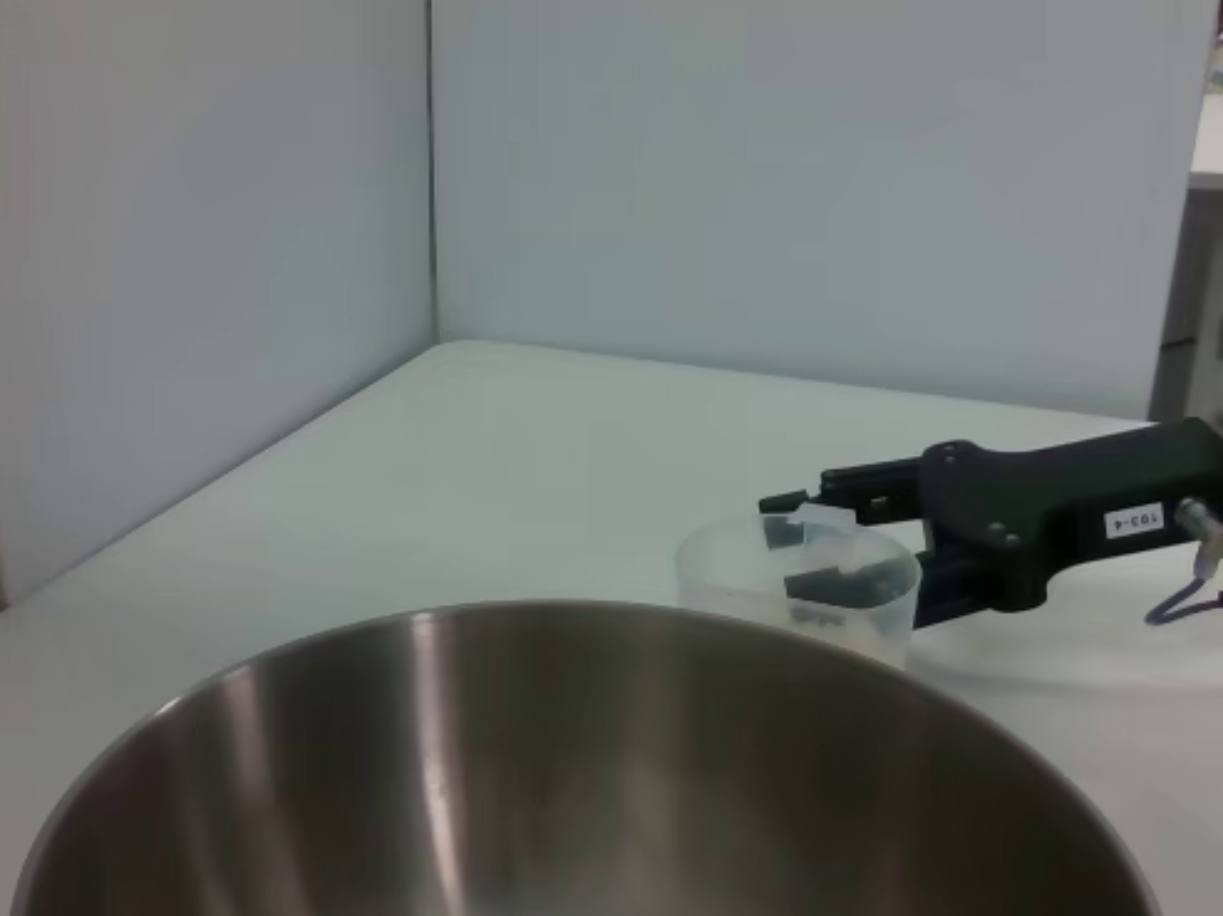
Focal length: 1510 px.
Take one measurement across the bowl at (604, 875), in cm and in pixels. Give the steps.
Real size ≈ 22.2 cm
Edge pixels: (35, 847), (1125, 847)
Size in the image = 1125 - 35 = 1090 px
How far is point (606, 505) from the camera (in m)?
0.68
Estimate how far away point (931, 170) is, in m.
0.75
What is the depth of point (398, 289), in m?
0.85
